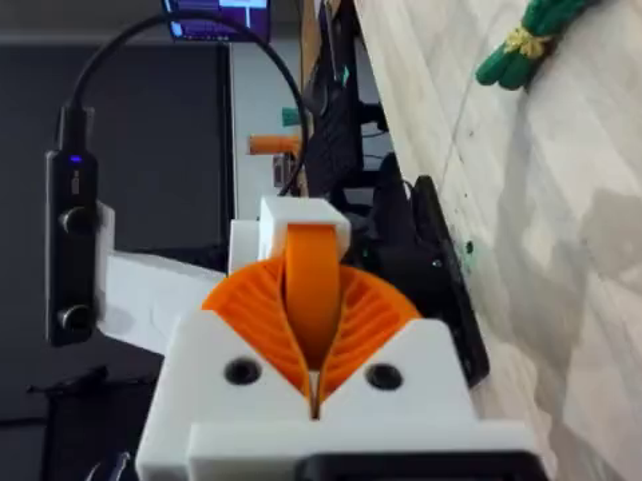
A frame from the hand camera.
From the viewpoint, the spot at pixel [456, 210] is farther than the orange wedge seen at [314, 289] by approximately 0.302 m.
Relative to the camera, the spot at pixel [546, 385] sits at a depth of 0.320 m.
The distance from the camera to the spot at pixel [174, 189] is 2.378 m.
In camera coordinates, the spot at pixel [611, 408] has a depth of 0.264 m.
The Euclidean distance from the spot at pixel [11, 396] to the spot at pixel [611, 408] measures 2.171 m.
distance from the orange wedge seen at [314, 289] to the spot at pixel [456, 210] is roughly 0.329 m
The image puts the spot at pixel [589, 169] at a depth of 0.270 m.
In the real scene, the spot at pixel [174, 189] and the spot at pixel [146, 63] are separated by 0.782 m, point to point.
